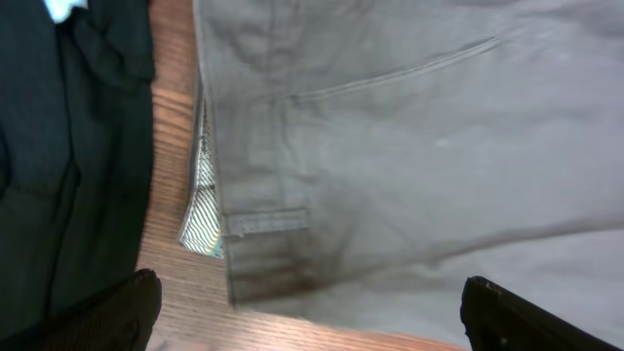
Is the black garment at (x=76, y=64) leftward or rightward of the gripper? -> Left.
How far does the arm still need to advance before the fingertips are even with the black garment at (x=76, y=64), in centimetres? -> 10.2cm.
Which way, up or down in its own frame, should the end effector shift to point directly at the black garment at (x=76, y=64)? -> Up.
